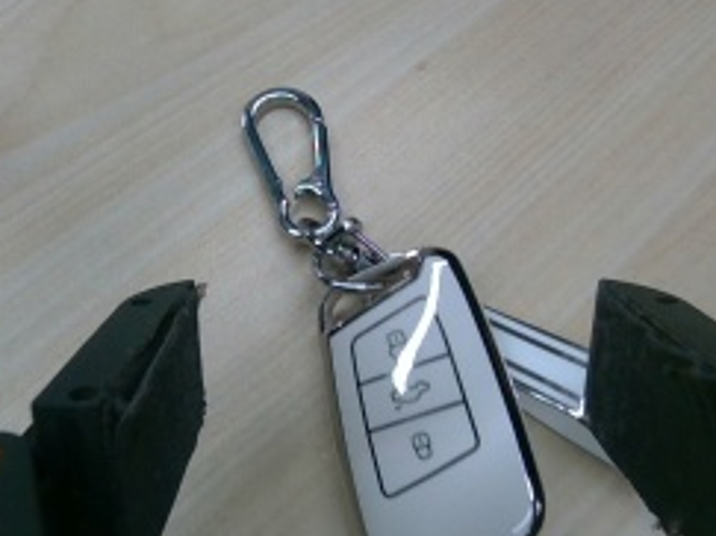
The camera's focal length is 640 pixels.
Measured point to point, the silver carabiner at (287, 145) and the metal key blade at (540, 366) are 8.7 cm apart.
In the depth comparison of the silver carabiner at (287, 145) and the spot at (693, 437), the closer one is the spot at (693, 437).
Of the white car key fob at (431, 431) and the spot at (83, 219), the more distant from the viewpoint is the spot at (83, 219).
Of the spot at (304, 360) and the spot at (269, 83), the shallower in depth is the spot at (304, 360).
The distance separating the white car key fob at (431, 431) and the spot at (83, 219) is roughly 10.0 cm.
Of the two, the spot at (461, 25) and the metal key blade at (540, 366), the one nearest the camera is the metal key blade at (540, 366).
